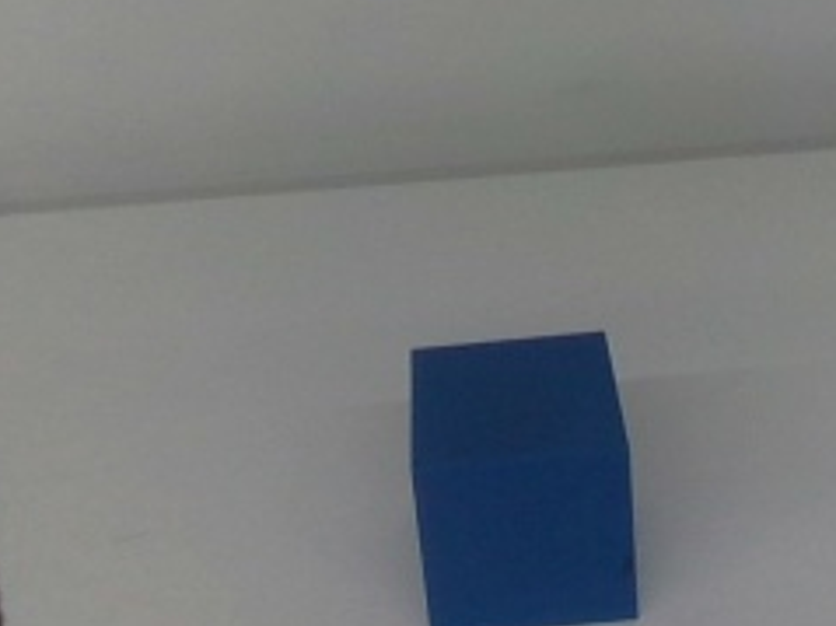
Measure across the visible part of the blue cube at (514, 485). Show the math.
Real size ≈ 4.7 cm
Edge pixels: (418, 495), (627, 474)
Size in pixels = √((627 - 418)² + (495 - 474)²) = 210 px
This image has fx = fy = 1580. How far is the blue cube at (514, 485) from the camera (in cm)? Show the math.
Depth = focal length × real size / size in pixels = 1580 × 4.7 / 210 = 35.4 cm
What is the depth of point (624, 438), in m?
0.35
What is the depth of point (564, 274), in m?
0.52
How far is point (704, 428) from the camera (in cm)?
44.4
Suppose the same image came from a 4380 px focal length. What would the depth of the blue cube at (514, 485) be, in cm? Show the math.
Depth = focal length × real size / size in pixels = 4380 × 4.7 / 210 = 98.0 cm
